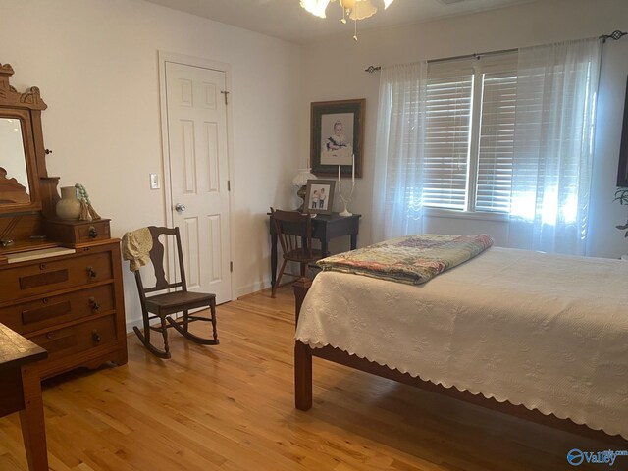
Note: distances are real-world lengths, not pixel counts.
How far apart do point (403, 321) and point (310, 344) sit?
0.53 meters

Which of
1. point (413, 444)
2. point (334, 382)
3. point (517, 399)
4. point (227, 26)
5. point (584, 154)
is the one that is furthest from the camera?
point (227, 26)

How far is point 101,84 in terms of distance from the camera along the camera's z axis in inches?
130

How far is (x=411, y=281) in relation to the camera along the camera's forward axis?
2.11m

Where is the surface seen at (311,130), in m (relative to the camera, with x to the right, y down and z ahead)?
(-0.03, -1.11, 4.96)

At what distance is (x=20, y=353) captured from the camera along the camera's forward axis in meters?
1.31

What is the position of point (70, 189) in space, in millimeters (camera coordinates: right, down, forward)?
(-1525, -285, 2943)

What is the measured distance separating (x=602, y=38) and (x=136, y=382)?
3.90 meters

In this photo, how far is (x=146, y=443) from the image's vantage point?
7.38ft

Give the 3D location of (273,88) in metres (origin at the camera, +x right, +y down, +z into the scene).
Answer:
(-0.41, -1.47, 4.71)

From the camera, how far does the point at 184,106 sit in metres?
3.86

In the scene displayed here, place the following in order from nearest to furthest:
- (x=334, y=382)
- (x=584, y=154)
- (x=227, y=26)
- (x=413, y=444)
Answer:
(x=413, y=444) → (x=334, y=382) → (x=584, y=154) → (x=227, y=26)

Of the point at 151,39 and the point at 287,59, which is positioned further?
the point at 287,59

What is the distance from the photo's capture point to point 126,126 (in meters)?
3.48

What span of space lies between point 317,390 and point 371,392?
31 centimetres

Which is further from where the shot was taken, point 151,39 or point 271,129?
point 271,129

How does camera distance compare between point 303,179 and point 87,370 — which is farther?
point 303,179

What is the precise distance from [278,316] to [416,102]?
2228 millimetres

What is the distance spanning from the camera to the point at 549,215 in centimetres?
359

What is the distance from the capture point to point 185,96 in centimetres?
385

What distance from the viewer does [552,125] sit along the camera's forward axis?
352 cm

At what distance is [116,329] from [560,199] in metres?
3.27

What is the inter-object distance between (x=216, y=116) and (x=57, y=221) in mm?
1709
